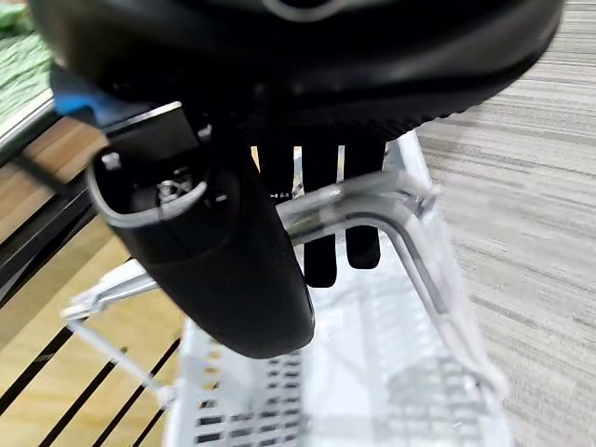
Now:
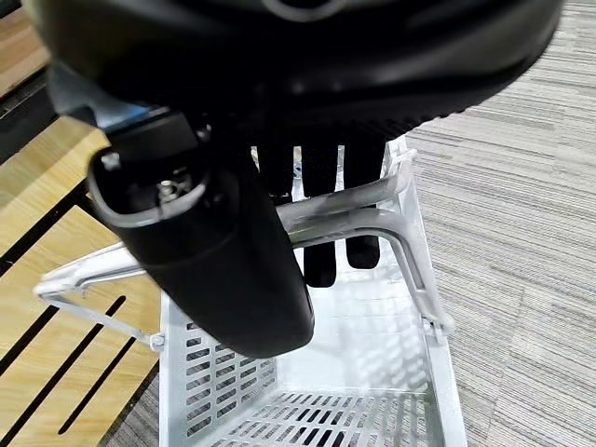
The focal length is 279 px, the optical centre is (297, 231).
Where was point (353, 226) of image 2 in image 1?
moved
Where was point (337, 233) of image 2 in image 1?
moved
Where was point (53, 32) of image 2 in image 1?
on the gripper
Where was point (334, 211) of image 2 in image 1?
moved
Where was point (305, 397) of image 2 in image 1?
out of view
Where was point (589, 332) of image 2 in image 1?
out of view
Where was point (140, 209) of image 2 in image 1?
on the gripper
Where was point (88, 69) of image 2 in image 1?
on the gripper
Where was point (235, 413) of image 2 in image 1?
out of view
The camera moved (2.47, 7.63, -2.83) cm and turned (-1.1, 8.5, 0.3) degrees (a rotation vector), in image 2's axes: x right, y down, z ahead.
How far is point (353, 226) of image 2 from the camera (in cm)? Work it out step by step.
In image 1: it moved, so can't triangulate
Estimated depth ≈ 10.3 cm
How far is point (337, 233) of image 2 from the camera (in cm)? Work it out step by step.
In image 1: it moved, so can't triangulate
Estimated depth ≈ 10.3 cm
